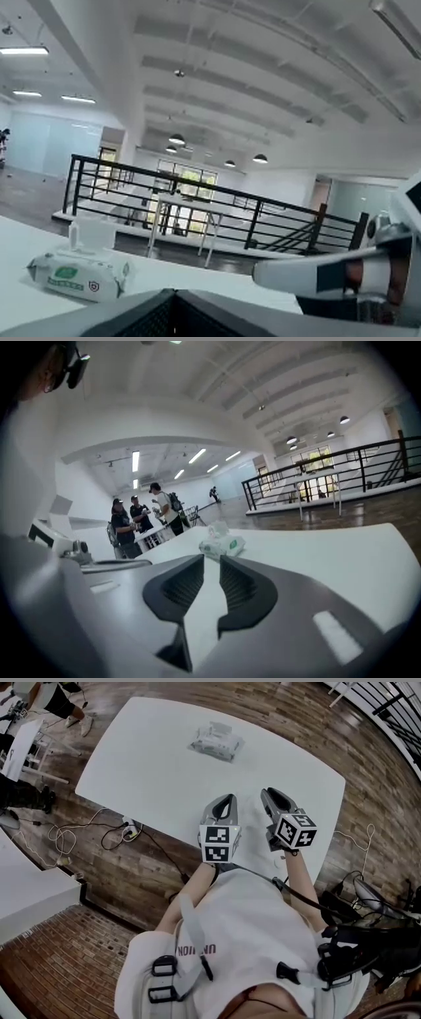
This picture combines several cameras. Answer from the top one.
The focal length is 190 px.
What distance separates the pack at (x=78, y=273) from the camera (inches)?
8.1 in
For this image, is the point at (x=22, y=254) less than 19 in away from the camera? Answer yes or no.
Yes
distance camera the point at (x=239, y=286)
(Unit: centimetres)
42.6 cm
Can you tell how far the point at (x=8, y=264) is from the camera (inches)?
7.4 in
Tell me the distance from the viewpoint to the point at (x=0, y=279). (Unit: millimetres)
148 mm
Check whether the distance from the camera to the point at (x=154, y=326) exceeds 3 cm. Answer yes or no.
Yes
